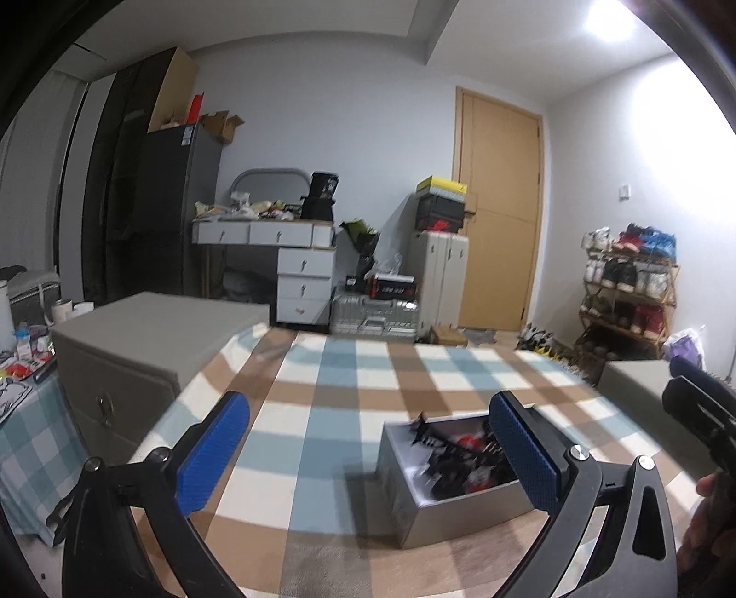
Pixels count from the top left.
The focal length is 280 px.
| camera range to point column 459, row 106 | 1.83 m. |
| point column 256, row 416 / point column 224, row 258 distance | 2.01 m. |
| distance from camera to point column 224, row 258 | 1.97 m. |
| distance point column 454, row 90 to point column 459, row 106 | 0.17 m. |
| camera range to point column 256, row 416 | 0.31 m. |
